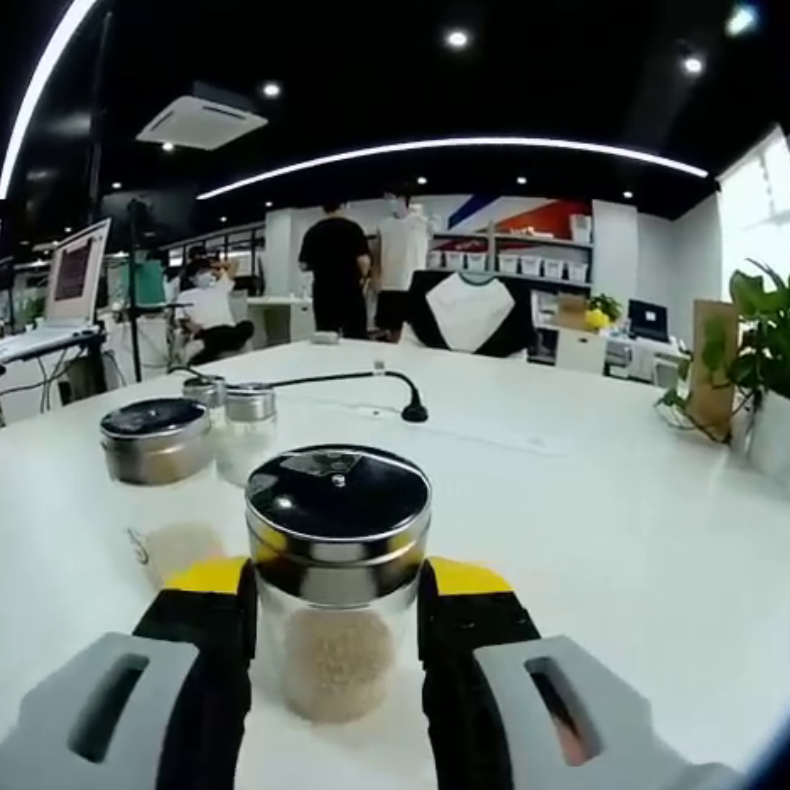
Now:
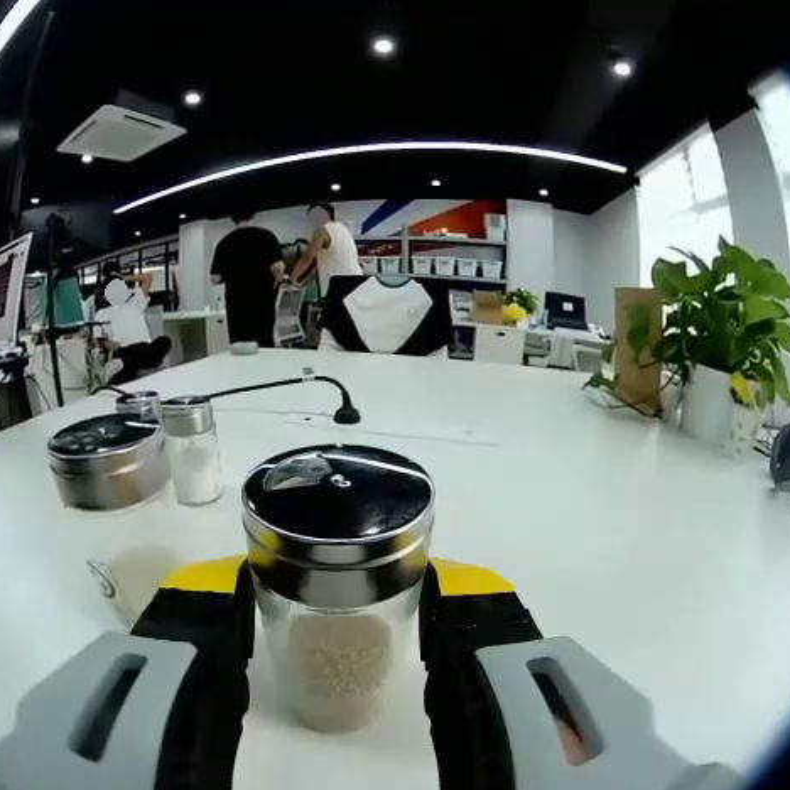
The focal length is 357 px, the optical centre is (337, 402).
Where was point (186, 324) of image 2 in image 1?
[270, 310]
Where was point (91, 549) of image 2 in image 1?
[134, 520]
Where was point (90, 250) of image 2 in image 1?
[174, 234]
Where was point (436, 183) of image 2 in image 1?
[522, 180]
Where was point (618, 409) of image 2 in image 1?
[689, 431]
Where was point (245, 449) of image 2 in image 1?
[309, 439]
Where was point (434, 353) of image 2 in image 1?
[513, 356]
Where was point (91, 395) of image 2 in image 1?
[167, 374]
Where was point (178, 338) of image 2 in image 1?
[261, 323]
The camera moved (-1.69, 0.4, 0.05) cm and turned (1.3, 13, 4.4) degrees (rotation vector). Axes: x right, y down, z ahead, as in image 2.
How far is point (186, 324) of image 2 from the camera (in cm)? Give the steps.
Same point in image 1: (270, 310)
Lens distortion: too large to triangulate
Depth by eye ≈ 359.6 cm
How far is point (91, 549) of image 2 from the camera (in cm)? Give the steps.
Same point in image 1: (134, 520)
Lens distortion: too large to triangulate
Depth by eye ≈ 11.1 cm
